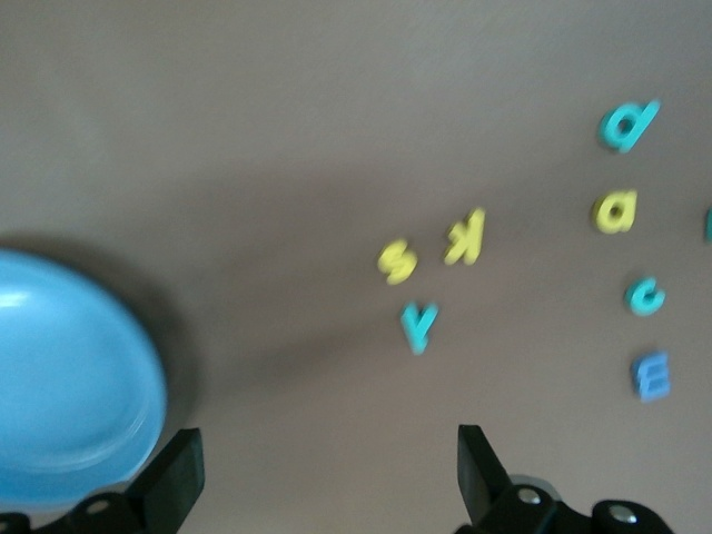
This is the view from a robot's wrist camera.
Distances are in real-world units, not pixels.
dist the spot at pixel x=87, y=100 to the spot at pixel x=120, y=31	4 cm
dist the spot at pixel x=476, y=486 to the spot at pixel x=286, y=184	21 cm
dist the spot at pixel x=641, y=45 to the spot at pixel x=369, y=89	17 cm
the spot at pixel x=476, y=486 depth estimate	12 cm
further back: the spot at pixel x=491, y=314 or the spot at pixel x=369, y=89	The spot at pixel x=491, y=314
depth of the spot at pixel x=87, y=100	25 cm
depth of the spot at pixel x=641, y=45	26 cm
